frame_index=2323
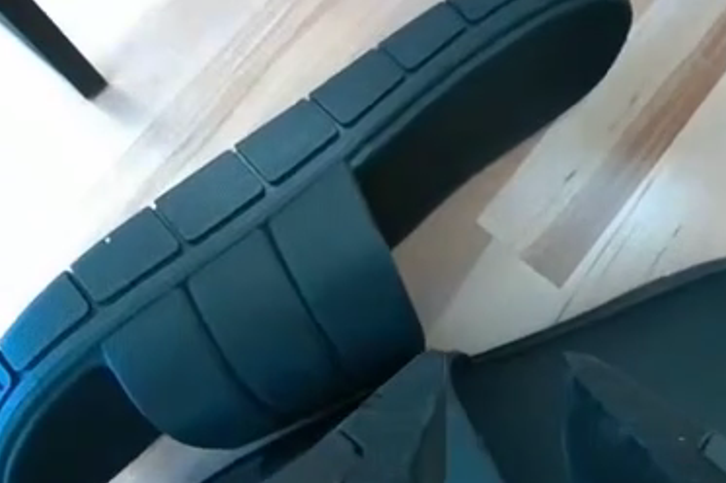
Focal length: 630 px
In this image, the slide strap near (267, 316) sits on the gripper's left.
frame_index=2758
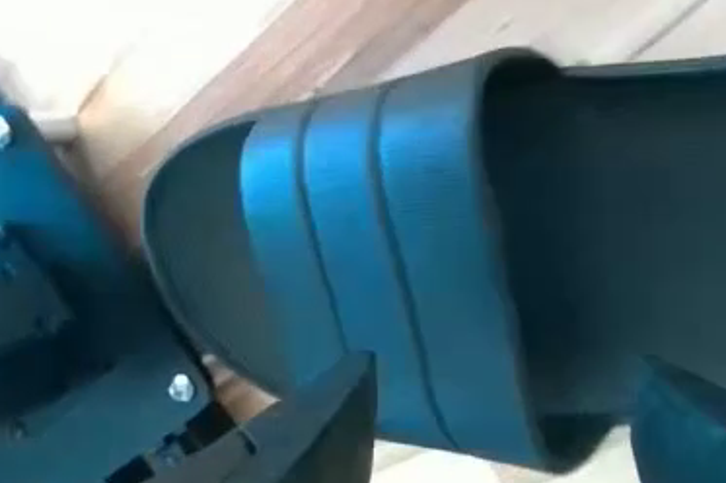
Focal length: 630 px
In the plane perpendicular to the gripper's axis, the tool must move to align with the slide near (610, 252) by 1 in to the right and 0 in up.
